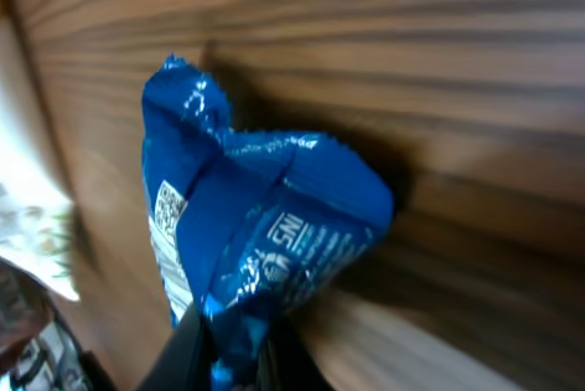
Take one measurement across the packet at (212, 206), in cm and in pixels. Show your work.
Actual span ≈ 4.8 cm
Edge pixels: (144, 141), (308, 298)
Span in the image = √((308 − 144)² + (298 − 141)²) = 227 px
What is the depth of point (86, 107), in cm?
18.3
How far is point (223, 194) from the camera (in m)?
0.08
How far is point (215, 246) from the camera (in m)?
0.08
